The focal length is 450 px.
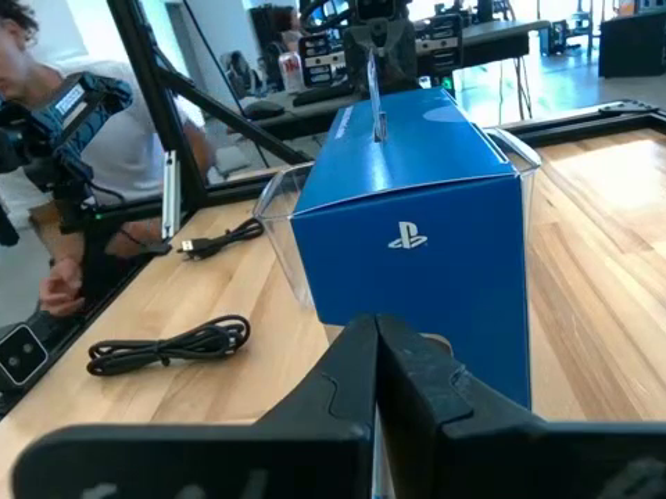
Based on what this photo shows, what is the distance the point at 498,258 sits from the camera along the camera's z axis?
0.416 ft

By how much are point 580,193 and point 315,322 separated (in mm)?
341

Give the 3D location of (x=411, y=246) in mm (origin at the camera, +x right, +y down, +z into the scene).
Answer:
(22, -1, 127)

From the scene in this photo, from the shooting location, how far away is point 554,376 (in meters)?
0.285

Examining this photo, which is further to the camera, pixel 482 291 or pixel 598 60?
pixel 598 60

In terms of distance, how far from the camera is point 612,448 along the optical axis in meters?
0.035

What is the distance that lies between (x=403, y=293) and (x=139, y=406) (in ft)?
0.964

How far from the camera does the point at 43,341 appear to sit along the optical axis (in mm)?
442

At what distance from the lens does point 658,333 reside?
297mm

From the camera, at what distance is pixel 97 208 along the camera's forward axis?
0.827 meters

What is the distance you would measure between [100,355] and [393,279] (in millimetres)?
348

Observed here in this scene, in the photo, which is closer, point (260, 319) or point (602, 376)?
point (602, 376)

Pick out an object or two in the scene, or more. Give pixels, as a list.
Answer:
- person (103, 136)

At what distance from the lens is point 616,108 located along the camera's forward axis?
68.9 cm

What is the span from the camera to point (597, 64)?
13.993 feet

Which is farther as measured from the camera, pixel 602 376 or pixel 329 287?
pixel 602 376

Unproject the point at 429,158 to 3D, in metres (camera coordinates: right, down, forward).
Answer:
(0.030, -0.028, 0.139)

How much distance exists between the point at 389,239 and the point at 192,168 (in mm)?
681
